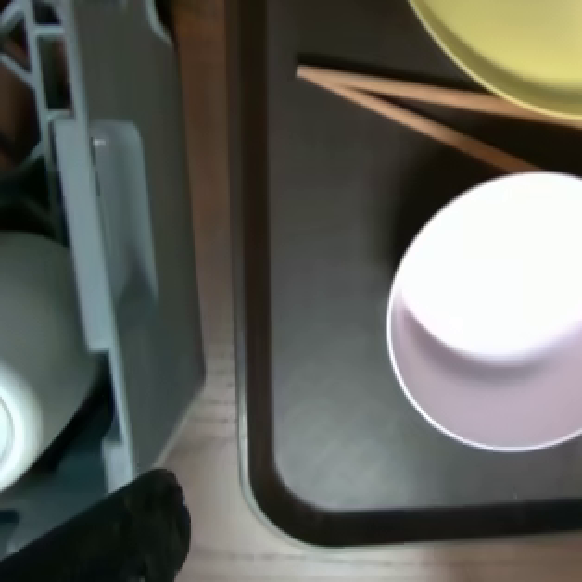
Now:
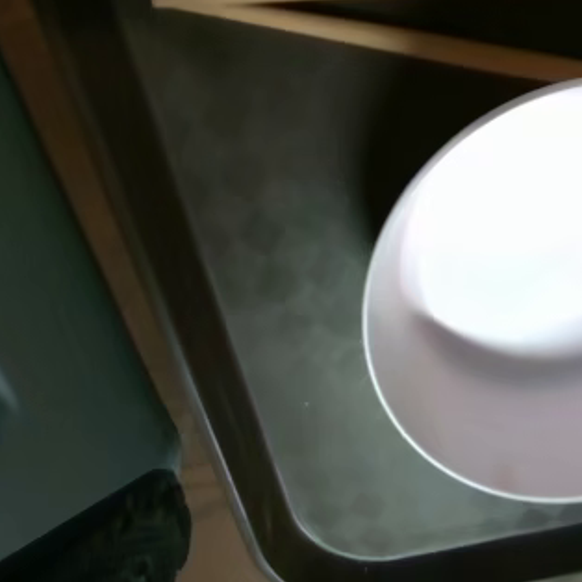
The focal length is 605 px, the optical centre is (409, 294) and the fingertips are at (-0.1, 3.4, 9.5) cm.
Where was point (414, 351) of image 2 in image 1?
[404, 336]
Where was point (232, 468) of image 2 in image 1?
[248, 410]
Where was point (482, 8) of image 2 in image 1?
[491, 125]
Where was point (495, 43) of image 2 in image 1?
[496, 146]
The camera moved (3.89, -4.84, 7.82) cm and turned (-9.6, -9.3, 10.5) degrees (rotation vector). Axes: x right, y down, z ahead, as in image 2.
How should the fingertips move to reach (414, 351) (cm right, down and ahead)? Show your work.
In image 1: (404, 336)
Lens distortion: small
Corrected for the turn = (404, 336) rotated by (9.6, 9.3, -10.5) degrees = (501, 226)
Shift in y = 226 − 351 = -125 px
Pixels from centre = 226 − 294 = -68 px
Depth = (focal length × move down − pixels from centre × move ahead) / shift = (605 × (-4.84) − (-68) × 7.82) / (-125) = (-2928.2 − (-531.76)) / (-125) = -2396.44 / (-125) = 19.2 cm
Right of the camera = (x − centre x) × depth / focal length = (414 − 409) × 19.2 / 605 = 0.2 cm
Down from the camera = (y − centre y) × depth / focal length = (351 − 294) × 19.2 / 605 = 1.8 cm
From the fingertips = (right, down, depth) − fingertips = (0.2, 1.8, 19.2) − (-0.1, 3.4, 9.5) = (0.3, -1.6, 9.7) cm
Is that point where the fingertips would close? no
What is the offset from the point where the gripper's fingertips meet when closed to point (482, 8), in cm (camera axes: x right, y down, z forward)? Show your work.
In image 1: (491, 125)
Lens distortion: small
Corrected for the turn = (491, 125) rotated by (9.6, 9.3, -10.5) degrees = (557, -22)
Shift in x = 557 − 482 = 75 px
Pixels from centre = 557 − 409 = 148 px
Depth = (focal length × move right − pixels from centre × move ahead) / shift = (605 × 3.89 − 148 × 7.82) / 75 = (2353.45 − 1157.36) / 75 = 1196.09 / 75 = 15.9 cm
Right of the camera = (x − centre x) × depth / focal length = (482 − 409) × 15.9 / 605 = 1.9 cm
Down from the camera = (y − centre y) × depth / focal length = (8 − 294) × 15.9 / 605 = -7.5 cm
From the fingertips = (right, down, depth) − fingertips = (1.9, -7.5, 15.9) − (-0.1, 3.4, 9.5) = (2.0, -10.9, 6.4) cm
Is that point where the fingertips would close? no
